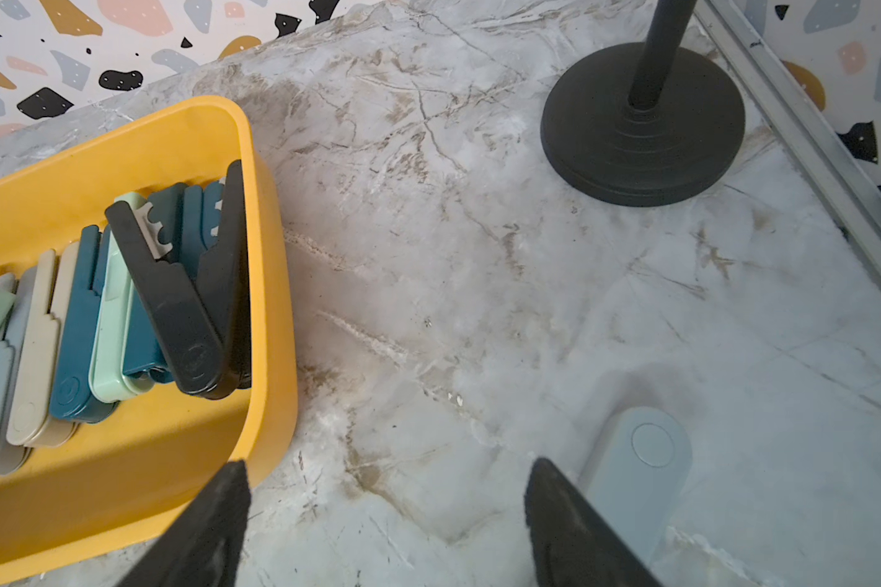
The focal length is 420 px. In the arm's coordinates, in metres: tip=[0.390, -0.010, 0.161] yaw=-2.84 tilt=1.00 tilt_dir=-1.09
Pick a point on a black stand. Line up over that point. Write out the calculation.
Black stand: at (639, 135)
Where the gripper would land: (465, 491)
Gap right in the picture: about 0.123 m
Gap up in the picture: about 0.176 m
Picture right, in the arm's axes = (cos(yaw), sin(yaw)) = (cos(-2.84), sin(-2.84)) = (-0.955, -0.297)
Picture up, in the arm's axes = (-sin(yaw), cos(yaw)) = (0.297, -0.955)
Move = gap right * picture right + gap up * picture up = 0.123 * (-0.955, -0.297) + 0.176 * (0.297, -0.955) = (-0.065, -0.205) m
New position = tip + move = (0.390, -0.010) + (-0.065, -0.205) = (0.325, -0.215) m
Length of the move = sqrt((-0.065)^2 + (-0.205)^2) = 0.215 m
Lined up before moving (within 0.02 m)? 0.215 >= 0.02, so no
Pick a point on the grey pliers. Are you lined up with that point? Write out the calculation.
Grey pliers: at (639, 470)
Where the gripper would land: (465, 491)
Gap right in the picture: about 0.079 m
Gap up in the picture: about 0.007 m
Picture right, in the arm's axes = (cos(yaw), sin(yaw)) = (cos(-2.84), sin(-2.84)) = (-0.955, -0.297)
Picture up, in the arm's axes = (-sin(yaw), cos(yaw)) = (0.297, -0.955)
Move = gap right * picture right + gap up * picture up = 0.079 * (-0.955, -0.297) + 0.007 * (0.297, -0.955) = (-0.073, -0.030) m
New position = tip + move = (0.390, -0.010) + (-0.073, -0.030) = (0.317, -0.040) m
Length of the move = sqrt((-0.073)^2 + (-0.030)^2) = 0.079 m
Lined up (within 0.02 m)? 0.079 >= 0.02, so no
